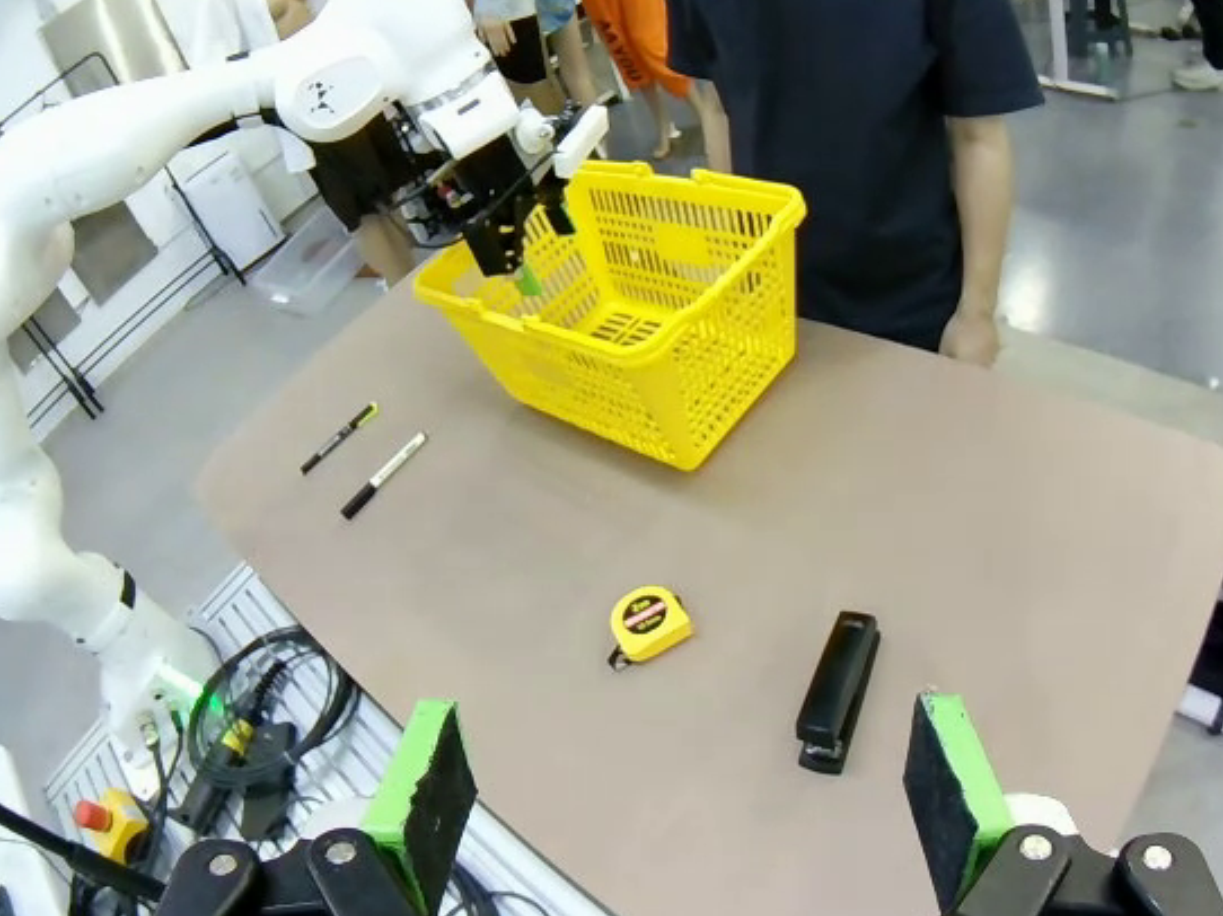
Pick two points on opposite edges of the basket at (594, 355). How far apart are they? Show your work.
Actual size: about 27.6 cm
Edge pixels: (563, 418), (662, 176)
Size in the image = sqrt((662 - 563)^2 + (418 - 176)^2) = 261 px
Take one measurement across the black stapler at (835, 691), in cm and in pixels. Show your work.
Actual size: about 12.0 cm
Edge pixels: (813, 770), (857, 614)
Size in the image = sqrt((857 - 813)^2 + (770 - 614)^2) = 162 px
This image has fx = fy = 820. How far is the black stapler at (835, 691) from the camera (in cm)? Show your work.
Distance = focal length * actual size / size in the image = 820 * 12.0 / 162 = 60.7 cm
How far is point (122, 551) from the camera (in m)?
2.435
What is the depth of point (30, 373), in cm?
309.2
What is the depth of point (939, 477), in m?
0.707
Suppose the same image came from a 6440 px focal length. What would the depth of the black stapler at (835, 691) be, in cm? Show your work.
Distance = focal length * actual size / size in the image = 6440 * 12.0 / 162 = 477.0 cm
